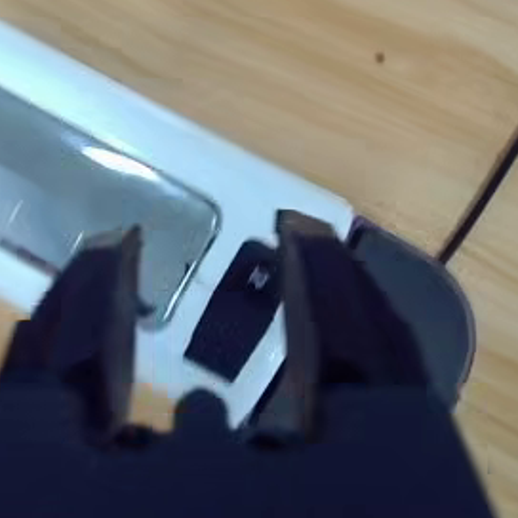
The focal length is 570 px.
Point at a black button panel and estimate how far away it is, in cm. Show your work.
Position in the image: (237, 311)
Edges: (212, 294), (269, 324)
Size in the image = √((269 - 212)² + (324 - 294)²) = 64 px
True size ≈ 2.1 cm
Distance from the camera = focal length × true size / size in the image = 570 × 2.1 / 64 = 18.7 cm
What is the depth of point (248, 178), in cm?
20.1
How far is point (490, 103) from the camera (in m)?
0.39
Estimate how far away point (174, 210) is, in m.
0.19
